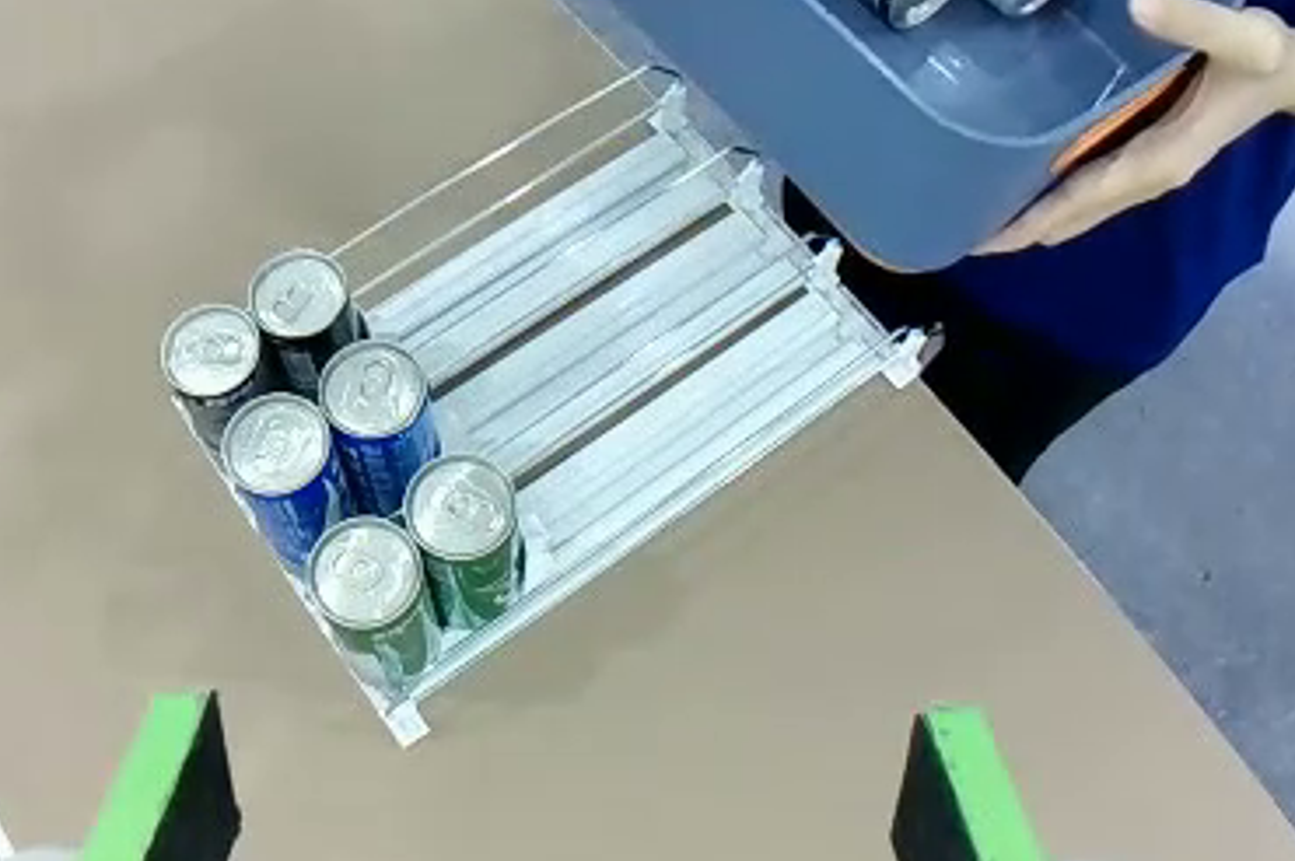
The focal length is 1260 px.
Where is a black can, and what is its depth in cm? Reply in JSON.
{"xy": [302, 299], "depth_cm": 63.2}
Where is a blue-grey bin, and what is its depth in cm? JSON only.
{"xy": [922, 131], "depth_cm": 42.5}
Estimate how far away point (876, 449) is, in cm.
73.1
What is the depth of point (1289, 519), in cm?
168.2
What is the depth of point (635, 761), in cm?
65.3
